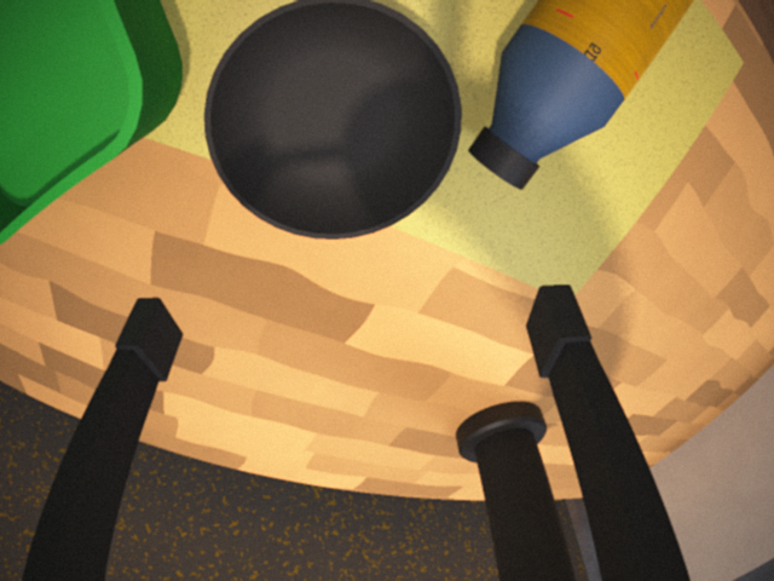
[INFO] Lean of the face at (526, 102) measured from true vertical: 42 deg
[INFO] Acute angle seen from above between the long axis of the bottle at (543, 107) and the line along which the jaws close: 58 deg
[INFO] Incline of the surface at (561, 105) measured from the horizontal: 28 deg
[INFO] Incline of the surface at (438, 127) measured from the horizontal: 51 deg
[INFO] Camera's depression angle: 51 deg
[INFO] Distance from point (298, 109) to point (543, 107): 10.5 cm
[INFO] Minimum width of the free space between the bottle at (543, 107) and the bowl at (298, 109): 0.5 cm
